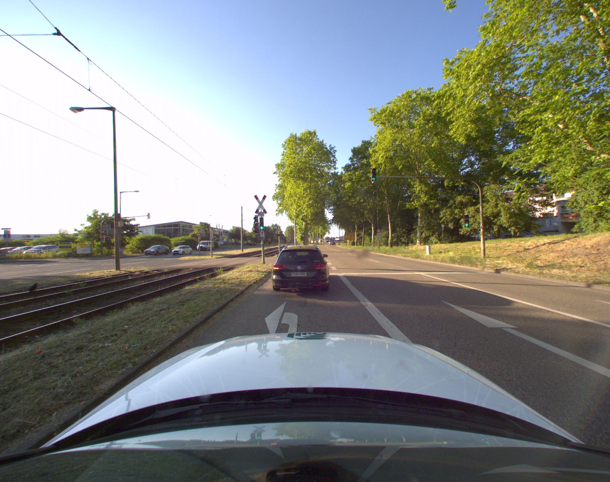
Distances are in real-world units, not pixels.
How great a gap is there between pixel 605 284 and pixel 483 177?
80.2 feet

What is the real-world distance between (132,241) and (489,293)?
5615 centimetres

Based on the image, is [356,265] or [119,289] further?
[356,265]

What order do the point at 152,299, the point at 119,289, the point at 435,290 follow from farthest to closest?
1. the point at 119,289
2. the point at 435,290
3. the point at 152,299

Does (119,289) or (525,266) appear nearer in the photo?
(119,289)

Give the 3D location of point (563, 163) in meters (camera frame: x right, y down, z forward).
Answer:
(16.14, -4.76, 15.13)

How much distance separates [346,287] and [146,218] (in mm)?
35509

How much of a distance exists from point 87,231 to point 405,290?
46.2 m

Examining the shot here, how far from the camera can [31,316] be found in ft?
18.2

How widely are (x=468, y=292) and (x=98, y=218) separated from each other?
50.1m

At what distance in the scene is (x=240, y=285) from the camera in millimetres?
8040

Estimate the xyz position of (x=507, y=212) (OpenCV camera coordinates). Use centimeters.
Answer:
(1958, -272, 2340)

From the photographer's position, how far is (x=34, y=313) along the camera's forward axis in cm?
558

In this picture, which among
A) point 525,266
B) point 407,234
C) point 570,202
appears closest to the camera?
point 525,266

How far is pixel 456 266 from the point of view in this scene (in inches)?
563

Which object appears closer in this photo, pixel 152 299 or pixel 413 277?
pixel 152 299

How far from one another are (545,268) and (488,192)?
19849mm

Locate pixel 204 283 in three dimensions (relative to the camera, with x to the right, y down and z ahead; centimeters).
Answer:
(-358, 150, 857)

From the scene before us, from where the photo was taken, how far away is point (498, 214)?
26028 mm

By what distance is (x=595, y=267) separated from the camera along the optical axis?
9.59 meters

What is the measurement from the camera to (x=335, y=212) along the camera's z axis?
6991 centimetres

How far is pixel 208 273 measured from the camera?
13.4 metres

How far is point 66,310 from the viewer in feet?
20.7
